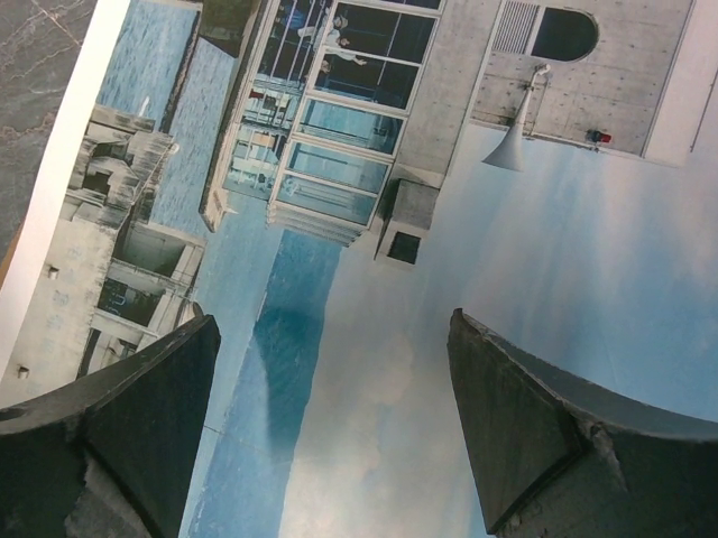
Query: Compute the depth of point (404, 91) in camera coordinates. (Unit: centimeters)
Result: 16.8
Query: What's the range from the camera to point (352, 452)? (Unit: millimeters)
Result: 160
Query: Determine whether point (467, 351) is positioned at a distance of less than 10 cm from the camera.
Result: No
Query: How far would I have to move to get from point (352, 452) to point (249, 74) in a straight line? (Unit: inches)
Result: 5.5
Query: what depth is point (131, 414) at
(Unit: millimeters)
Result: 85
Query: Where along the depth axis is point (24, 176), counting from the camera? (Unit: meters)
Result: 0.203
